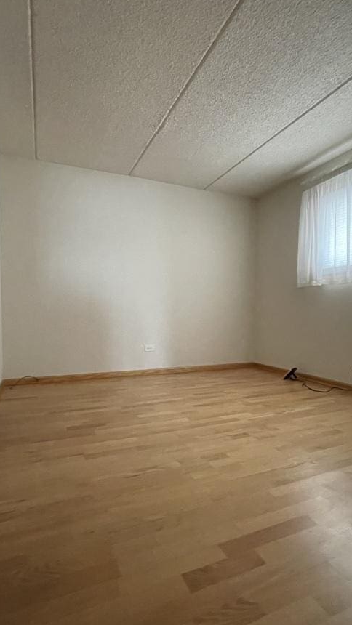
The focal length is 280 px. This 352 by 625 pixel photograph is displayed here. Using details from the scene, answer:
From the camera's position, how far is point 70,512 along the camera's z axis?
97 centimetres

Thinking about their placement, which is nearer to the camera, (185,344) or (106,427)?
(106,427)

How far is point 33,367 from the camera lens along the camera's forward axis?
9.61 feet

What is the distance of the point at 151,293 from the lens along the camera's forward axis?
3.44 m

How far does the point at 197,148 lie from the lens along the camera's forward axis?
2.78m

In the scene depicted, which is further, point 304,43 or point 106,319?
point 106,319

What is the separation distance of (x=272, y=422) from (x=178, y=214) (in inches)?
107

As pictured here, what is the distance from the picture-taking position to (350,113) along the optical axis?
88.1 inches

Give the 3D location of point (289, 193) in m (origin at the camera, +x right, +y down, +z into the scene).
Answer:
(1.40, -1.45, 3.48)

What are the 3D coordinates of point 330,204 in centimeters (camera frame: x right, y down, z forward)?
(159, -109, 289)

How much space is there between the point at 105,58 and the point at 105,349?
2474 millimetres

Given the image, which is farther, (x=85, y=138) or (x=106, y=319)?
(x=106, y=319)

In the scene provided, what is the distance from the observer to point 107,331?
3220mm

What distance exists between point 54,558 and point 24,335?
8.25ft

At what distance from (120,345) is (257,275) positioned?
85.5 inches

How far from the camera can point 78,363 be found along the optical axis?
3093mm

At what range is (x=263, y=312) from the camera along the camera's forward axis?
3870mm

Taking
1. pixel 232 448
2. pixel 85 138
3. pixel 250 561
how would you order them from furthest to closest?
1. pixel 85 138
2. pixel 232 448
3. pixel 250 561

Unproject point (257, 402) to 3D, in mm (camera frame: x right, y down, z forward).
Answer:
(686, 766, 2293)

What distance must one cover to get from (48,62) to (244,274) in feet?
9.65

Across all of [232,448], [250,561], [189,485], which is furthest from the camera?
[232,448]

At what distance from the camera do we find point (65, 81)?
1966 mm

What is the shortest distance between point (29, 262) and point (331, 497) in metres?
3.12
